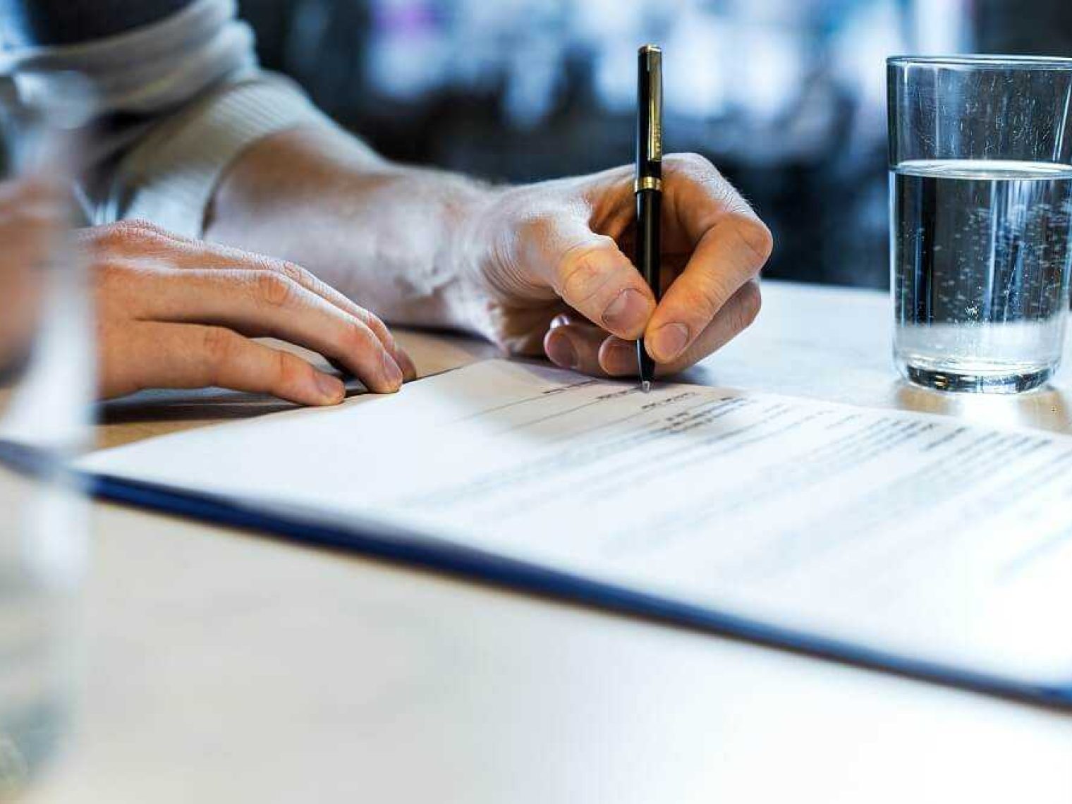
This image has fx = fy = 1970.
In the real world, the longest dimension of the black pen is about 0.133 metres.
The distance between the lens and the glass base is 0.758 metres.
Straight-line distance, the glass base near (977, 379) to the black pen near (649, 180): 0.148 metres.
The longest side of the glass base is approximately 0.054 metres.
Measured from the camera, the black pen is 0.765 metres away.
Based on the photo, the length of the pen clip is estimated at 0.045 metres.
